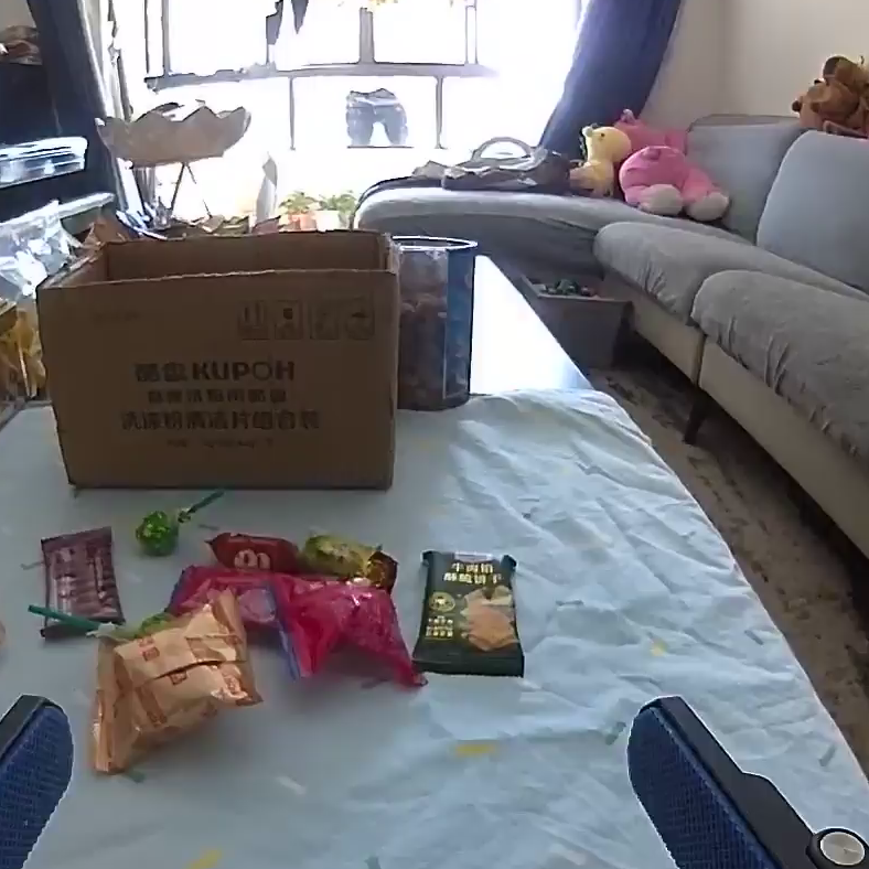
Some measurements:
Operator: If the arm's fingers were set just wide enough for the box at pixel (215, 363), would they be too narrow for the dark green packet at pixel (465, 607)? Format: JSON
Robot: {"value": "no"}
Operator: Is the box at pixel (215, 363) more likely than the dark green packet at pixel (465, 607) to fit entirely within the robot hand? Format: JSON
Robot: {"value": "no"}
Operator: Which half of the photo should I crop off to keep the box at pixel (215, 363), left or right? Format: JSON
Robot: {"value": "right"}
